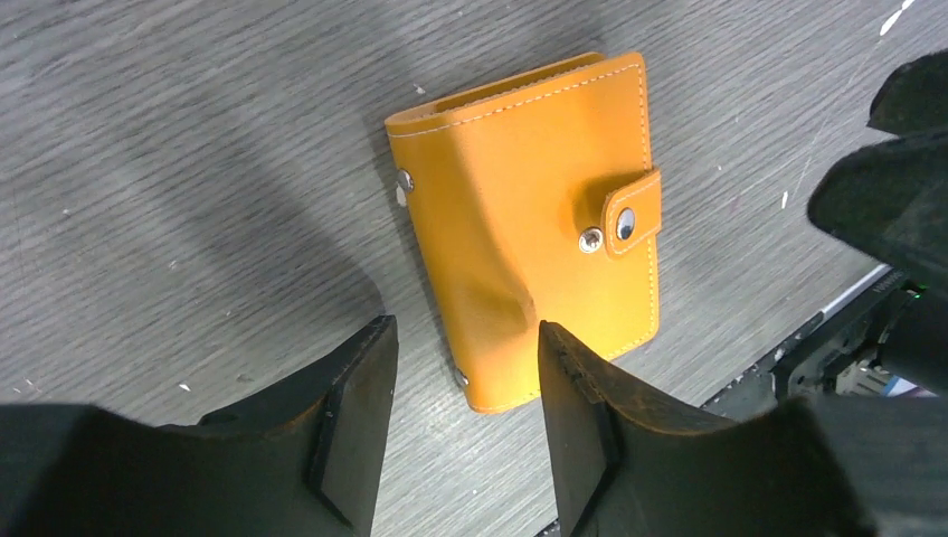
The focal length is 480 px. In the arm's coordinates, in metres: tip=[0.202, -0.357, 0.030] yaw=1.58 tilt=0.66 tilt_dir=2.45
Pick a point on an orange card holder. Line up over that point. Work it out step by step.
Orange card holder: pixel (531, 181)
Going straight down, the gripper lands at: (459, 325)
Offset right in the picture ≈ 0.018 m
Offset up in the picture ≈ 0.045 m
Picture right, in the arm's axes = (cos(yaw), sin(yaw)) = (cos(1.58), sin(1.58)) = (-0.009, 1.000)
Picture up, in the arm's axes = (-sin(yaw), cos(yaw)) = (-1.000, -0.009)
Move = offset right × picture right + offset up × picture up = 0.018 × (-0.009, 1.000) + 0.045 × (-1.000, -0.009) = (-0.045, 0.018) m
Target = tip + move = (0.202, -0.357) + (-0.045, 0.018) = (0.157, -0.339) m
Length of the move = √((-0.045)² + 0.018²) = 0.048 m
Already lined up (within 0.02 m)? 0.048 ≥ 0.02, so no
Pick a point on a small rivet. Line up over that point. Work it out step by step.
Small rivet: pixel (590, 239)
Going straight down, the gripper lands at: (459, 325)
Offset right in the picture ≈ 0.041 m
Offset up in the picture ≈ 0.025 m
Picture right, in the arm's axes = (cos(yaw), sin(yaw)) = (cos(1.58), sin(1.58)) = (-0.009, 1.000)
Picture up, in the arm's axes = (-sin(yaw), cos(yaw)) = (-1.000, -0.009)
Move = offset right × picture right + offset up × picture up = 0.041 × (-0.009, 1.000) + 0.025 × (-1.000, -0.009) = (-0.025, 0.041) m
Target = tip + move = (0.202, -0.357) + (-0.025, 0.041) = (0.177, -0.316) m
Length of the move = √((-0.025)² + 0.041²) = 0.048 m
Already lined up (within 0.02 m)? 0.048 ≥ 0.02, so no
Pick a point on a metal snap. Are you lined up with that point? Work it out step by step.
Metal snap: pixel (626, 217)
Going straight down, the gripper lands at: (459, 325)
Offset right in the picture ≈ 0.047 m
Offset up in the picture ≈ 0.034 m
Picture right, in the arm's axes = (cos(yaw), sin(yaw)) = (cos(1.58), sin(1.58)) = (-0.009, 1.000)
Picture up, in the arm's axes = (-sin(yaw), cos(yaw)) = (-1.000, -0.009)
Move = offset right × picture right + offset up × picture up = 0.047 × (-0.009, 1.000) + 0.034 × (-1.000, -0.009) = (-0.034, 0.047) m
Target = tip + move = (0.202, -0.357) + (-0.034, 0.047) = (0.168, -0.310) m
Length of the move = √((-0.034)² + 0.047²) = 0.058 m
Lined up (within 0.02 m)? 0.058 ≥ 0.02, so no
